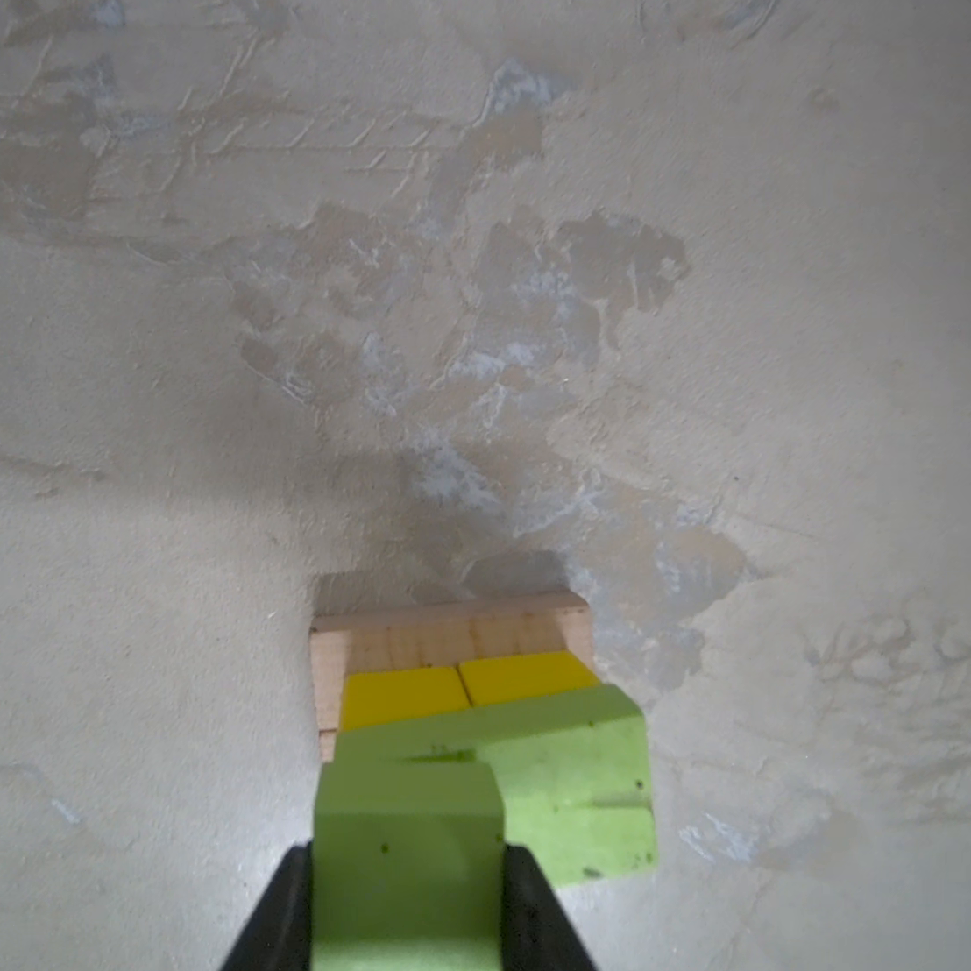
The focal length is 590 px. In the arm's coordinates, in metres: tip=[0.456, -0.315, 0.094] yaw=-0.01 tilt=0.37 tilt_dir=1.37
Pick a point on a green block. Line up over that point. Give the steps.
Green block: at (410, 823)
Spot straight below the gripper: (404, 830)
Offset right in the picture ≈ 0.000 m
Offset up in the picture ≈ 0.004 m
Picture right, in the arm's axes = (cos(yaw), sin(yaw)) = (cos(-0.01), sin(-0.01)) = (1.000, -0.010)
Picture up, in the arm's axes = (-sin(yaw), cos(yaw)) = (0.010, 1.000)
Move = offset right · picture right + offset up · picture up = 0.000 · (1.000, -0.010) + 0.004 · (0.010, 1.000) = (0.000, 0.004) m
Goal = tip + move = (0.456, -0.315) + (0.000, 0.004) = (0.456, -0.311) m
Length of the move = √(0.000² + 0.004²) = 0.004 m
Lined up already (within 0.02 m)? 0.004 < 0.02, so yes
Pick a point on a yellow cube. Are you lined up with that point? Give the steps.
Yellow cube: at (521, 676)
Spot straight below the gripper: (404, 830)
Offset right in the picture ≈ 0.032 m
Offset up in the picture ≈ 0.004 m
Picture right, in the arm's axes = (cos(yaw), sin(yaw)) = (cos(-0.01), sin(-0.01)) = (1.000, -0.010)
Picture up, in the arm's axes = (-sin(yaw), cos(yaw)) = (0.010, 1.000)
Move = offset right · picture right + offset up · picture up = 0.032 · (1.000, -0.010) + 0.004 · (0.010, 1.000) = (0.032, 0.004) m
Goal = tip + move = (0.456, -0.315) + (0.032, 0.004) = (0.488, -0.311) m
Length of the move = √(0.032² + 0.004²) = 0.032 m
Lined up (within 0.02 m)? 0.032 ≥ 0.02, so no
